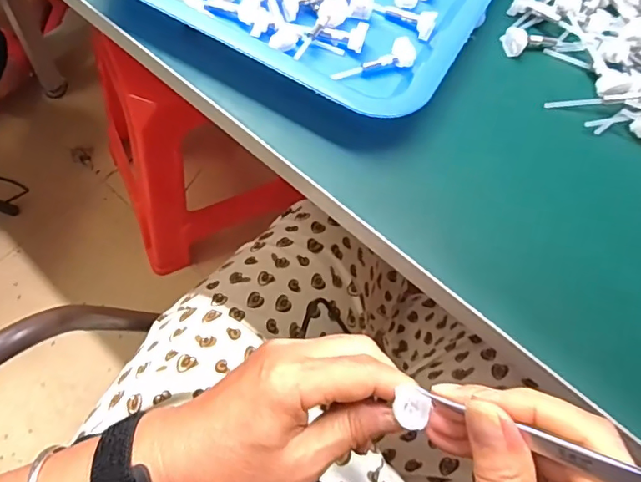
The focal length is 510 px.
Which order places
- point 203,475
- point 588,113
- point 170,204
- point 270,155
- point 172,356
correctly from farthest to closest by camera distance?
point 170,204 > point 172,356 > point 588,113 > point 270,155 > point 203,475

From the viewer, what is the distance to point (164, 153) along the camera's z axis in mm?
703

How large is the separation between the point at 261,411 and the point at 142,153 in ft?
1.783

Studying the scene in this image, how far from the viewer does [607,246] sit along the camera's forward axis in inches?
12.85

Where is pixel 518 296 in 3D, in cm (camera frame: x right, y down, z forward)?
(10.9, 2.9, 31.3)

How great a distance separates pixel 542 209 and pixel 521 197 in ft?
0.045

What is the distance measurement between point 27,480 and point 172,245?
701 millimetres

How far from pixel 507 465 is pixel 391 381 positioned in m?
0.060

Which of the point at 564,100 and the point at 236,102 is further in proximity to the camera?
the point at 564,100

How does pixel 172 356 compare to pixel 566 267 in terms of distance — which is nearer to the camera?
pixel 566 267

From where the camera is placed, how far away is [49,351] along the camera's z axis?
3.008ft

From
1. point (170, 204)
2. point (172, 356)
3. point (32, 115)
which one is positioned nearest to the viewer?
point (172, 356)

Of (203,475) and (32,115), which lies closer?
(203,475)

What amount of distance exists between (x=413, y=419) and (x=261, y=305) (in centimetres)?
25.9

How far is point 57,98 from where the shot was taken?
1.186 m

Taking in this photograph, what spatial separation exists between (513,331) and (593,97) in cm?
17.3

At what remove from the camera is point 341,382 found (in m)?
0.253

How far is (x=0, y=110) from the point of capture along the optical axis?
110.1 cm

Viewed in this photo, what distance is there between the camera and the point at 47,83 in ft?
3.721

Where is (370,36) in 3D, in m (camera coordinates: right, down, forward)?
(0.034, -0.147, 0.357)

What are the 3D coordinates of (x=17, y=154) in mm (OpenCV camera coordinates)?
(-703, -199, 1068)

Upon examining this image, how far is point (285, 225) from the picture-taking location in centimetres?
58.1

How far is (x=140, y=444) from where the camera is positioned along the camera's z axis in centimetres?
25.8
